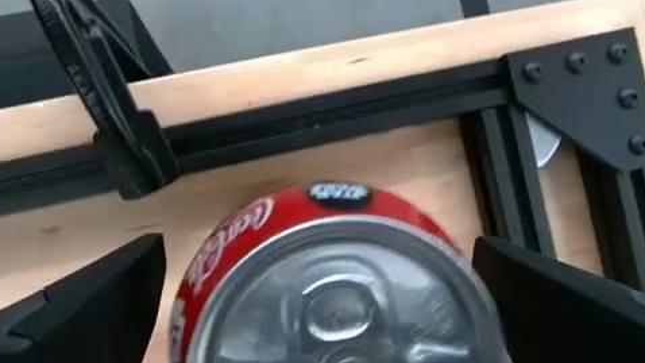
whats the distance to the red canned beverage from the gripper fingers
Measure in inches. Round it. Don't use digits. One inch
